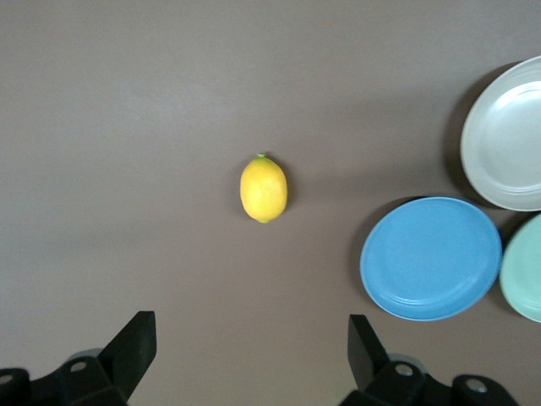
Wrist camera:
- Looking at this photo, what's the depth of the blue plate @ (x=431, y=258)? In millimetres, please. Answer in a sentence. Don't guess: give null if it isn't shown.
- From where the picture was taken, the blue plate @ (x=431, y=258) is about 488 millimeters away.
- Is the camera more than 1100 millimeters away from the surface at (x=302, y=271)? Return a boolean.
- False
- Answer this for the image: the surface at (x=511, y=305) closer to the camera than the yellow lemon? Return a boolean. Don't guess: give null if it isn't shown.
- False
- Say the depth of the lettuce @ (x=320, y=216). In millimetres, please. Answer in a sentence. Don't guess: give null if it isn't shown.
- null
